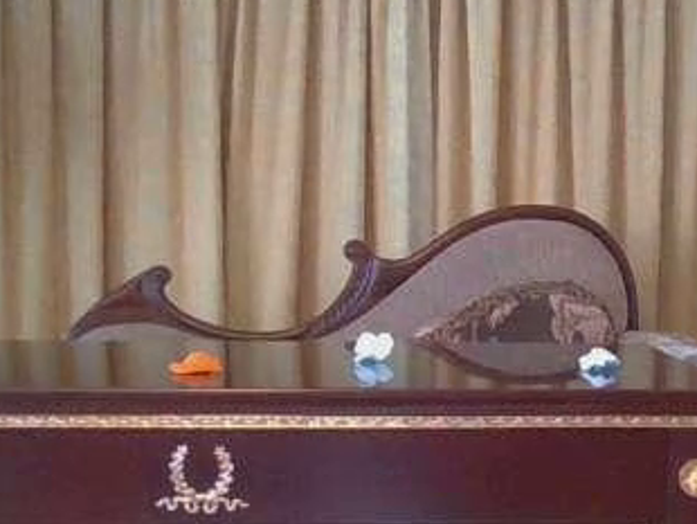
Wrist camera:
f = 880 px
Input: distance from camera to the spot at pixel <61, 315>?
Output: 3.17 m.
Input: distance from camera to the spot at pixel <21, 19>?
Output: 3.15 m.
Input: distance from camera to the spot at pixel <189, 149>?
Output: 3.11 m.
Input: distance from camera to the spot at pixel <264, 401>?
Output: 0.95 m.
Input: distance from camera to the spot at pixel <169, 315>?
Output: 2.58 m.
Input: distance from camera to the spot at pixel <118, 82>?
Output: 3.15 m.
